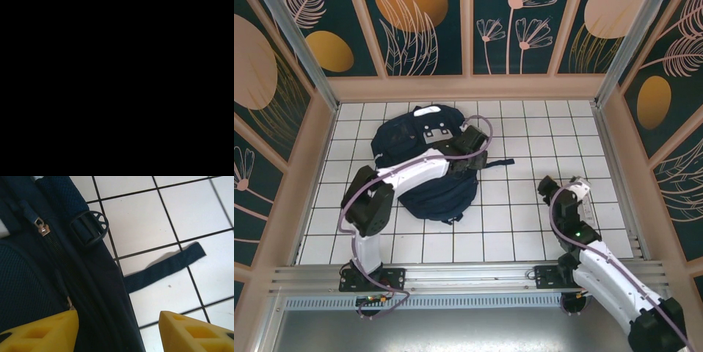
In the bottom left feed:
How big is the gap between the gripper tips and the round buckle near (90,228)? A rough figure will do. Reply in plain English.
About 9 cm from the round buckle near (90,228).
